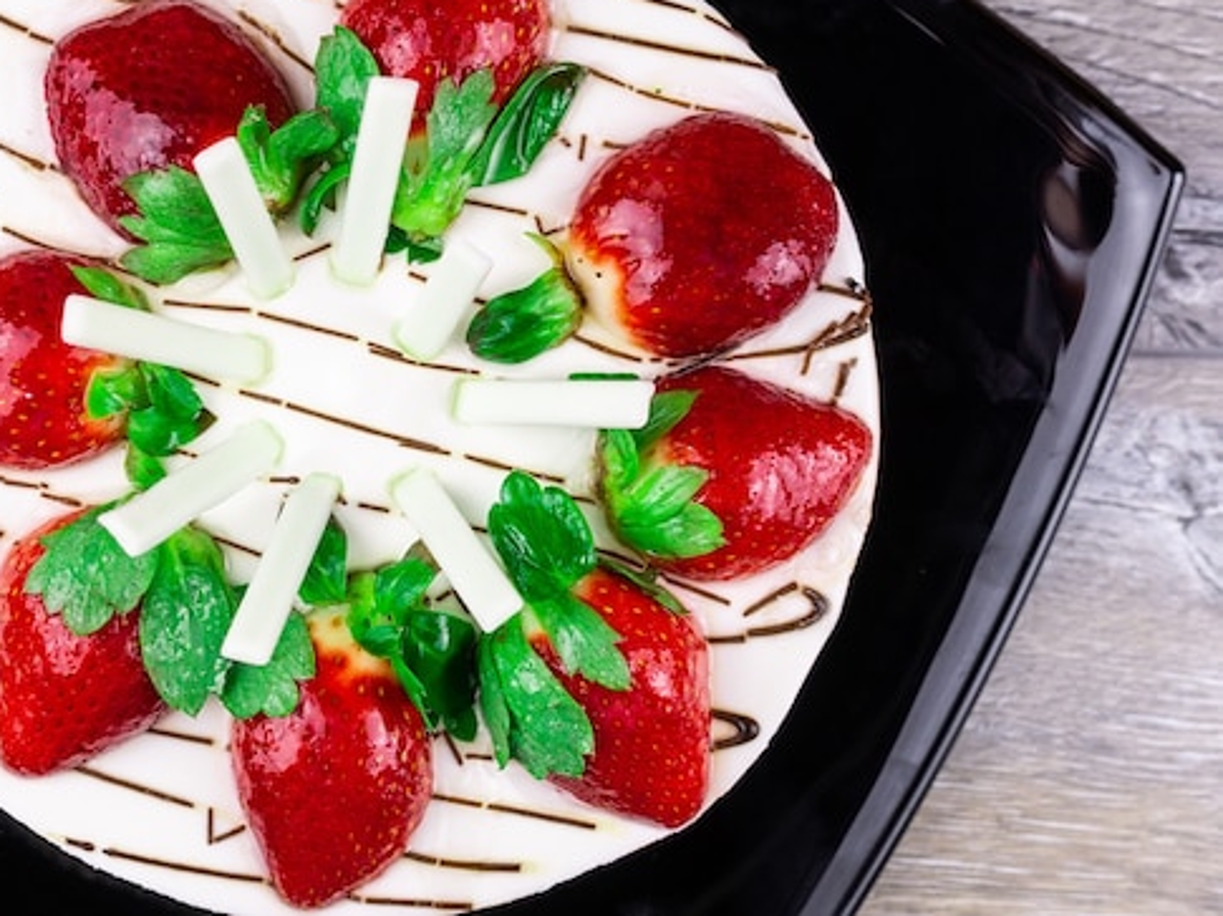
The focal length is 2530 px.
Need the strawberry at (593, 667)'s length.
0.057 meters.
The strawberry at (593, 667) width?
0.034 meters.
